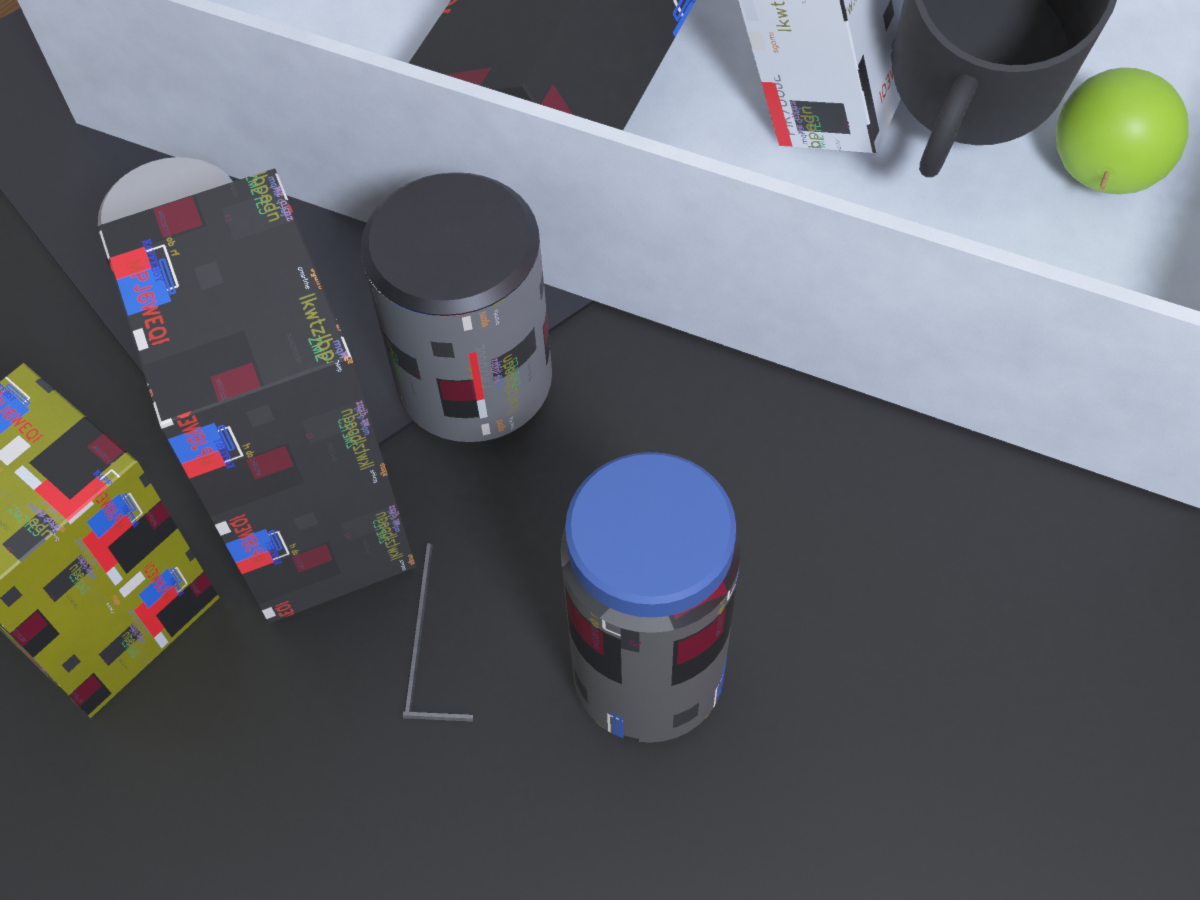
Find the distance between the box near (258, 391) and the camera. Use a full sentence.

The image puts the box near (258, 391) at a depth of 49.7 centimetres.

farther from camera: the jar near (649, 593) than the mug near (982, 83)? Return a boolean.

false

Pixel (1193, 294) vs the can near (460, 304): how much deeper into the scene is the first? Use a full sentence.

From the camera, pixel (1193, 294) is more distant than the can near (460, 304) by 12.3 centimetres.

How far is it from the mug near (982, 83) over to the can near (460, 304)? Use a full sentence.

Between the mug near (982, 83) and the can near (460, 304), the distance is 25.3 centimetres.

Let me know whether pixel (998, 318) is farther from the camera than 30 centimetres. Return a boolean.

true

